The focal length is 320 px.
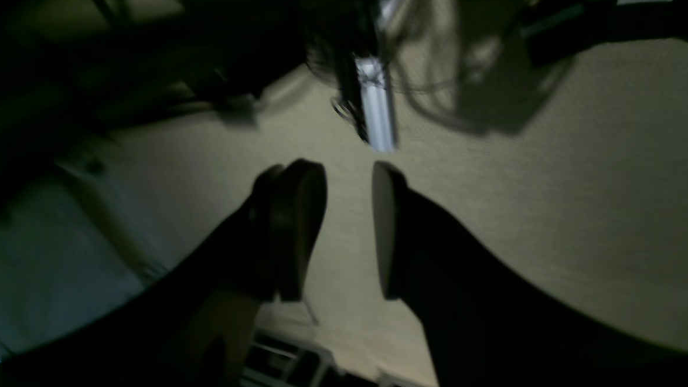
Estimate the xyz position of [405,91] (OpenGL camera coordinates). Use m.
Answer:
(0.035, 0.059, -0.187)

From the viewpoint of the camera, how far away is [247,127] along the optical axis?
0.26 m

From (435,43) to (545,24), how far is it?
4.9 centimetres

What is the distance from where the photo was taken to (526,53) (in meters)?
0.16

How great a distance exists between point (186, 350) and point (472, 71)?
6.91 inches

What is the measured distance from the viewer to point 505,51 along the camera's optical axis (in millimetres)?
161

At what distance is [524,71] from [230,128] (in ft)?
0.70

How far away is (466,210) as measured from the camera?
230 millimetres

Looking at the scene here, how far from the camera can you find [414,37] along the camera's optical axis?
168 millimetres

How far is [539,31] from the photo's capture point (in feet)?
0.46

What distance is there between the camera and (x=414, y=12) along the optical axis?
6.29 inches

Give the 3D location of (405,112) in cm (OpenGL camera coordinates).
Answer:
(3.7, 4.9, -19.6)

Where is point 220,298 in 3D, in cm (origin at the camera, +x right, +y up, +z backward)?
(-2.6, -2.2, -6.6)

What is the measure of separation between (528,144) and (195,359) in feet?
0.64

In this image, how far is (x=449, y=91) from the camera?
18.1 cm

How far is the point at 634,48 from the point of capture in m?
0.15

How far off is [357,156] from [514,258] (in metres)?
0.14
